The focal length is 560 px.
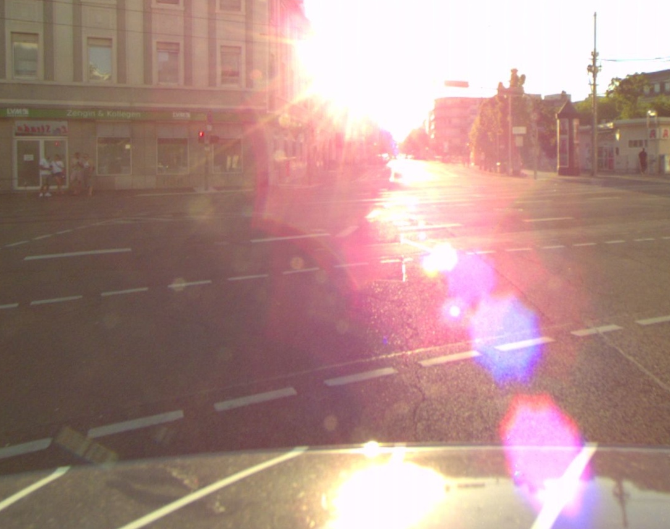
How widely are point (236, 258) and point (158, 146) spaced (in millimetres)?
19764

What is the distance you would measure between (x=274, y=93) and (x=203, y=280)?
2161 cm

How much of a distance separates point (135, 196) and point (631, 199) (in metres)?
19.2

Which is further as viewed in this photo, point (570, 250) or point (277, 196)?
point (277, 196)

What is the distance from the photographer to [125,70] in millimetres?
26233

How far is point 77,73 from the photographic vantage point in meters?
25.7

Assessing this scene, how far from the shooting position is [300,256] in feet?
31.1

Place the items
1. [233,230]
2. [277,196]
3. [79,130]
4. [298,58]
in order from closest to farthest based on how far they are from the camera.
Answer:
[233,230] < [277,196] < [79,130] < [298,58]

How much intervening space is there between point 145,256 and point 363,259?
3.67m

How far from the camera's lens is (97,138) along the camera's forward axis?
26.2 meters

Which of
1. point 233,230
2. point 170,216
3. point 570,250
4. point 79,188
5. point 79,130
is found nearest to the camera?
point 570,250

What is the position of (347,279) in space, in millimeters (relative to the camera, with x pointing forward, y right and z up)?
(7723, 215, -165)

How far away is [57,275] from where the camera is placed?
29.1 feet

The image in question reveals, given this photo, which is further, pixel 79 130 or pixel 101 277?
pixel 79 130

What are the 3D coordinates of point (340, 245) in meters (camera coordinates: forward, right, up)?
(10.40, 0.16, 0.38)

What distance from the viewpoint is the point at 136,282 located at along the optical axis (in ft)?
27.2

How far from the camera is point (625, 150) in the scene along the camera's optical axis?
40.0m

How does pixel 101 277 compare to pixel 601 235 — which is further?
pixel 601 235

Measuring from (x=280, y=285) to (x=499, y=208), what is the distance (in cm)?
1011

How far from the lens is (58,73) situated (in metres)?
25.5

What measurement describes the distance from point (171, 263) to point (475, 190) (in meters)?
16.2

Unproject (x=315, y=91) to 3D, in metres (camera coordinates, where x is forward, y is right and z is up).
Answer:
(44.29, -1.41, 13.90)

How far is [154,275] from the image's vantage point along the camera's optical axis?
8600mm
